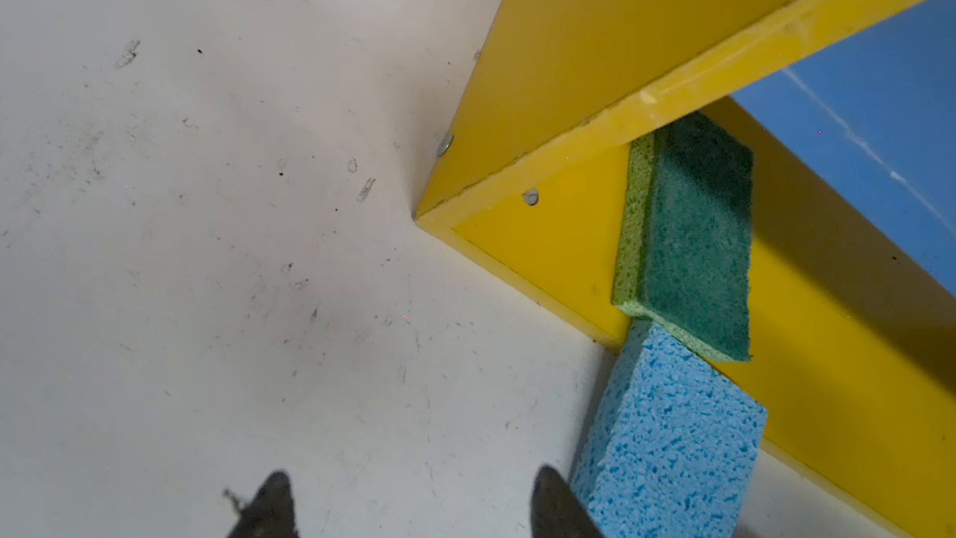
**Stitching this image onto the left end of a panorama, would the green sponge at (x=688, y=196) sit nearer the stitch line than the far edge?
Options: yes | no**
yes

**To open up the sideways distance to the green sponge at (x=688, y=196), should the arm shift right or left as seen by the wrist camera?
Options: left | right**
left

